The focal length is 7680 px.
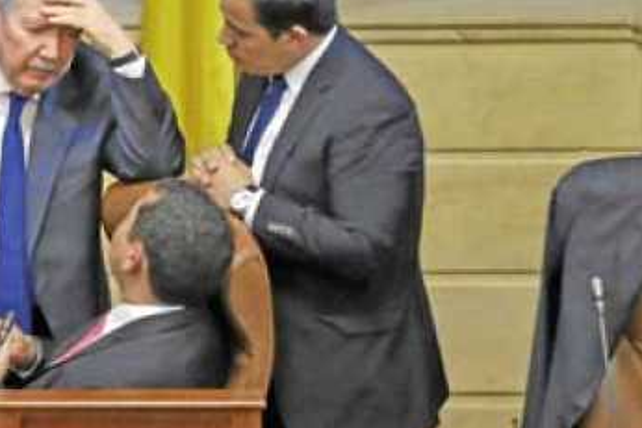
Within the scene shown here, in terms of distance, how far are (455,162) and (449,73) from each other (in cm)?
29

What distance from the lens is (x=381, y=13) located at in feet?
68.5

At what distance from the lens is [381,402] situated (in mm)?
14626

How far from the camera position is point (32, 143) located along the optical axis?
46.9ft

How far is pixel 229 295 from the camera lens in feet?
44.9

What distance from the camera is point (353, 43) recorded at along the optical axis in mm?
14773

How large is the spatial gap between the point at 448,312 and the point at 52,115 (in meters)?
6.70

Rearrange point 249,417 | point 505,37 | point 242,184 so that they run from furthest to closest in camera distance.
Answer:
1. point 505,37
2. point 242,184
3. point 249,417

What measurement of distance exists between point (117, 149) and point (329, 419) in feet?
2.16

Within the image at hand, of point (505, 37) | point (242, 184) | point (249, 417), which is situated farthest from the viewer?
point (505, 37)

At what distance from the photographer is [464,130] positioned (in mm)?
20813

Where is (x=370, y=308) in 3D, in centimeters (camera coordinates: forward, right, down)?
(1460, 9, 18)

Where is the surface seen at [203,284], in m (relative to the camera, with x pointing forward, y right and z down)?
(13.40, -0.21, 0.12)

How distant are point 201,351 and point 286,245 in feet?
2.92

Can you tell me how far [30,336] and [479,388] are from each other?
6.90m

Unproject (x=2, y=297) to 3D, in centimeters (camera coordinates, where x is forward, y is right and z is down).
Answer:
(1425, -59, 15)

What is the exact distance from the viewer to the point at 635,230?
48.0ft

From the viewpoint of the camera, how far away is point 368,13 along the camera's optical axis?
20.9 meters

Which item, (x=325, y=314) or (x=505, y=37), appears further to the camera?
(x=505, y=37)

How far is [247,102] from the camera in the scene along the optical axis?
15.0 metres

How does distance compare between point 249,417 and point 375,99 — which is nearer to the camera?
point 249,417

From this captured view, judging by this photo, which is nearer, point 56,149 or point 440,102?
point 56,149

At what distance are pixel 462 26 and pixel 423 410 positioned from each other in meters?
6.04
